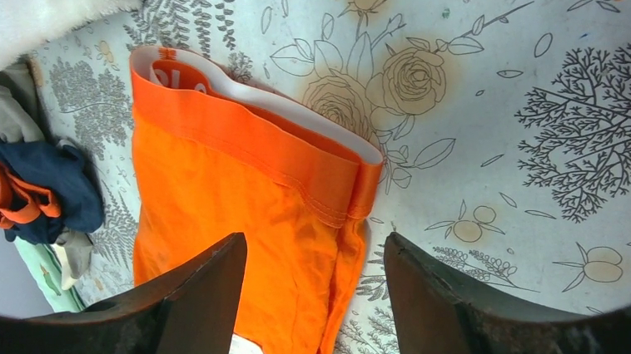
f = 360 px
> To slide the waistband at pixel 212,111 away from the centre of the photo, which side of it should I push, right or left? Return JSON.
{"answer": "right"}
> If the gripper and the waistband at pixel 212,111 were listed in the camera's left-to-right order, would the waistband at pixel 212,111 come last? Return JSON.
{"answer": "no"}
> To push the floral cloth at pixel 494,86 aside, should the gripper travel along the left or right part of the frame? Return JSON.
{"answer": "right"}
